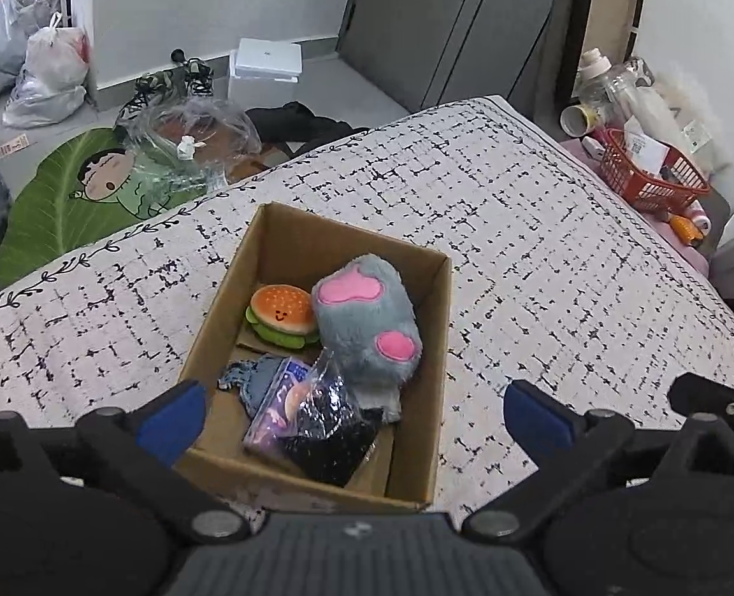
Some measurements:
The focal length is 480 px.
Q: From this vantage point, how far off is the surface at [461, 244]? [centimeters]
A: approximately 50.6 cm
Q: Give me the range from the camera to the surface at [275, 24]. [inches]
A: approximately 52.6 in
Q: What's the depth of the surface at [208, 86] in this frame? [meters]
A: approximately 1.162 m
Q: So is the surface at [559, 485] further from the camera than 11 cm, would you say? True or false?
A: false
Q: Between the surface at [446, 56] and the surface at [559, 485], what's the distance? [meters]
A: approximately 1.469 m
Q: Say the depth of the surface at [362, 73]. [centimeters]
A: approximately 157.1 cm
